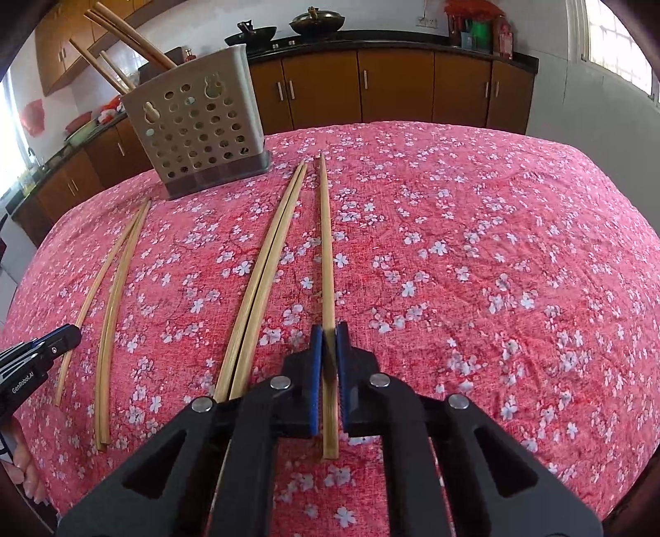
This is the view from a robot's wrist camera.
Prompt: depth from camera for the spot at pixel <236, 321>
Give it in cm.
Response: Roughly 13.8 centimetres

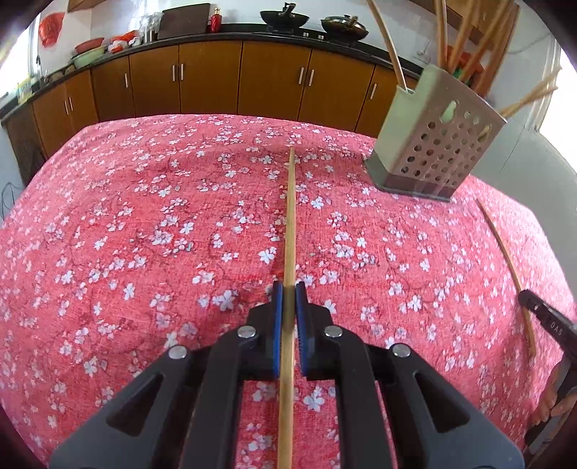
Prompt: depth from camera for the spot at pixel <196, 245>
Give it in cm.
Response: Roughly 14.0 centimetres

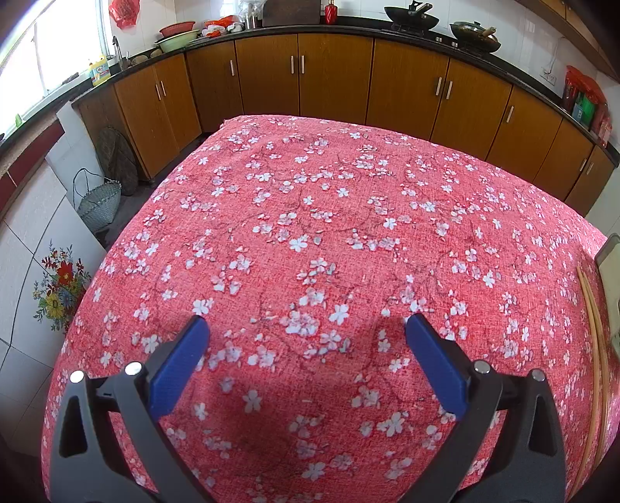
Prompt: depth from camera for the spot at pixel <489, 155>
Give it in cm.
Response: Roughly 101.5 centimetres

